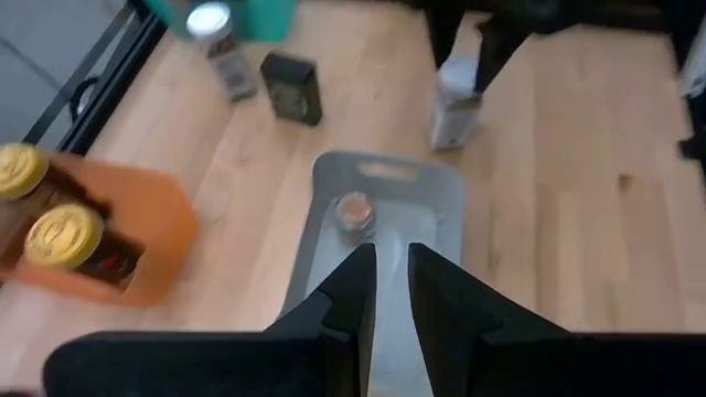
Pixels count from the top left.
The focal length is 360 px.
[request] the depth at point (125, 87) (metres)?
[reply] 0.477 metres
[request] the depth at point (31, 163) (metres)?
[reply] 0.302 metres
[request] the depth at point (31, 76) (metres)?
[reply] 1.635 metres
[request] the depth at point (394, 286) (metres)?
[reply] 0.356 metres
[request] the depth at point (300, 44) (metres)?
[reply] 0.511 metres
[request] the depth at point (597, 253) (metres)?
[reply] 0.366 metres
